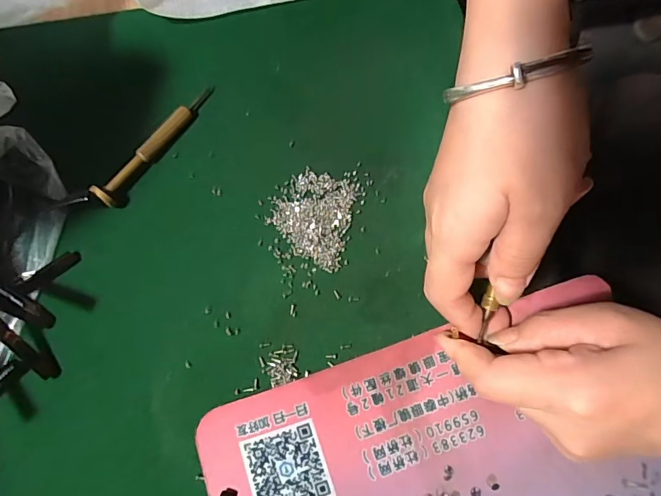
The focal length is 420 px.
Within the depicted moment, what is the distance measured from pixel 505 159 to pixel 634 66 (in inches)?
58.35

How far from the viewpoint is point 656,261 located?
0.29m

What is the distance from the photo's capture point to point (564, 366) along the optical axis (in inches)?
6.78

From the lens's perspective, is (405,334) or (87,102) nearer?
(405,334)

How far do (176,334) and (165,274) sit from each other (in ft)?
0.11

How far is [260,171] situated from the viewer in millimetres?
255

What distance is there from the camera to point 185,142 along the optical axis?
0.835ft

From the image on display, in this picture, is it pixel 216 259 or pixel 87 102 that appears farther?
pixel 87 102

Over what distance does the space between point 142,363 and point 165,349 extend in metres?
0.01

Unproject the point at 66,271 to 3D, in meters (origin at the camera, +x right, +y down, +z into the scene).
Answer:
(-0.149, 0.013, 0.236)

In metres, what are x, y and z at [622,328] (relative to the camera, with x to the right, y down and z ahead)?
(0.124, 0.034, 0.177)

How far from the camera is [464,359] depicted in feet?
0.65

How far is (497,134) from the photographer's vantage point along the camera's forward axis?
150mm

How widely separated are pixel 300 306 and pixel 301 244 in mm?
36

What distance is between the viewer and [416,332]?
0.23 m

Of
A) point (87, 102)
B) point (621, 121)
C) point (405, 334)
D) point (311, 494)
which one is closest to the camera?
point (311, 494)

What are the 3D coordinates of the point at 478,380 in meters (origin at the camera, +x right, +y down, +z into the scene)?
(0.066, 0.060, 0.188)

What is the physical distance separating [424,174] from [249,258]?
0.382 feet

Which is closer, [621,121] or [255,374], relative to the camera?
[255,374]

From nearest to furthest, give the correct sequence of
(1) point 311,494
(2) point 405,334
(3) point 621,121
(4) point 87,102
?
(1) point 311,494 < (2) point 405,334 < (4) point 87,102 < (3) point 621,121

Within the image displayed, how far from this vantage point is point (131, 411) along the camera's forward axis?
0.22 metres

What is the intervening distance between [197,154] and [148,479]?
0.589 ft

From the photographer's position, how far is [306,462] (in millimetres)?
210
